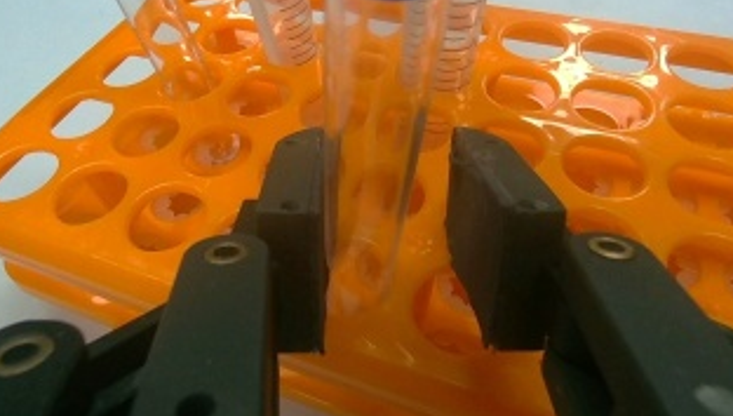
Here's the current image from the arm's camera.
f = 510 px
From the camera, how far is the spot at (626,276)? 6.8 cm
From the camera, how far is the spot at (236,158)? 12.8 cm
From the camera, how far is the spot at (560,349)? 7.7 cm
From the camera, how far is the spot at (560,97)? 13.3 cm
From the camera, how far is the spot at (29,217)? 11.7 cm
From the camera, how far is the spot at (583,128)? 12.5 cm
